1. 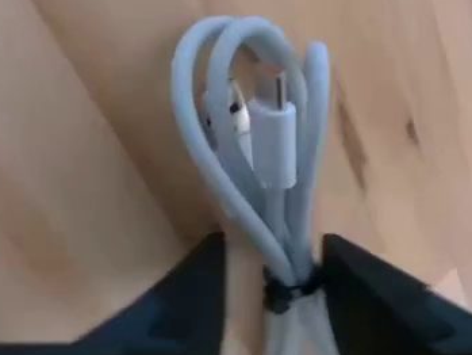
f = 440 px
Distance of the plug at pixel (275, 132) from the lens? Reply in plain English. 8.9 cm from the camera.
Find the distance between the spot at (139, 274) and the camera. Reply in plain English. Looks like 11.0 cm.
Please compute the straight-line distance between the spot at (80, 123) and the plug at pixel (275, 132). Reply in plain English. I get 4.2 cm.
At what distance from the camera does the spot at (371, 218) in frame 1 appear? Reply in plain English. The camera is 13.6 cm from the spot at (371, 218) in frame 1.
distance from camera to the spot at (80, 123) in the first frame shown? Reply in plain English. Roughly 9.5 cm.
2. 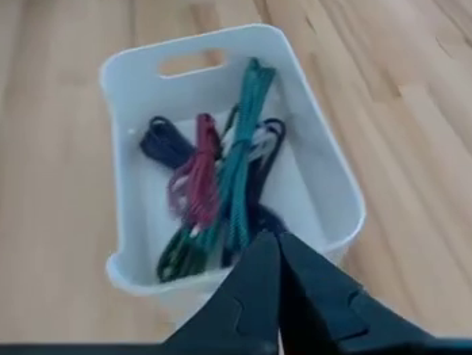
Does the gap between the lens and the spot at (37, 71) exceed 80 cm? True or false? false
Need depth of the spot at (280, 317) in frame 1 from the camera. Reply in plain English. 11.2 cm or so.
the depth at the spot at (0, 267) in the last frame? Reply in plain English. 32.2 cm.
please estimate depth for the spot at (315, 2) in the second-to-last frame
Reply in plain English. Approximately 10.9 cm.
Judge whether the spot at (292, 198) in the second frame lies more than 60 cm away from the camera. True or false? false
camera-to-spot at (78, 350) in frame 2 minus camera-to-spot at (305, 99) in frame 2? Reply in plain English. Roughly -26.8 cm.
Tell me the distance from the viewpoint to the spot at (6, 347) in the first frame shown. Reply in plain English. About 3.5 cm.
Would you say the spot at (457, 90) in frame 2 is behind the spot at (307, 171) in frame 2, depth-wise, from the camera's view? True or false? true
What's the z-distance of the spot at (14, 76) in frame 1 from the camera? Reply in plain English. About 8.8 cm.
